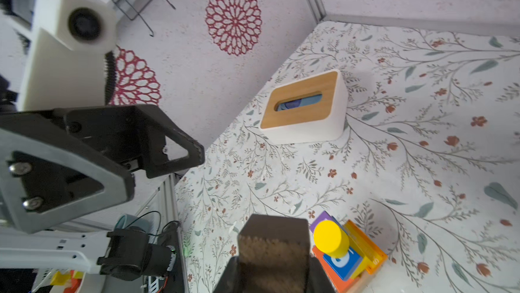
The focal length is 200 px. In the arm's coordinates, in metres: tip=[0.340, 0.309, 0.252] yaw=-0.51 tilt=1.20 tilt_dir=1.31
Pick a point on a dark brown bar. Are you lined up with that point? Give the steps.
Dark brown bar: at (274, 260)
Going straight down, the gripper lands at: (273, 268)
Offset right in the image: about 0.012 m
Offset up in the image: about 0.000 m
Image right, in the arm's axes = (cos(yaw), sin(yaw)) = (cos(-0.51), sin(-0.51)) = (0.873, -0.488)
Image up, in the arm's axes = (-sin(yaw), cos(yaw)) = (0.488, 0.873)
Move = offset right * image right + offset up * image up = 0.012 * (0.873, -0.488) + 0.000 * (0.488, 0.873) = (0.010, -0.006) m
Target = tip + move = (0.340, 0.309) + (0.010, -0.006) = (0.350, 0.303) m
Length of the move = sqrt(0.010^2 + (-0.006)^2) = 0.012 m
Lined up (within 0.02 m)? 0.012 < 0.02, so yes
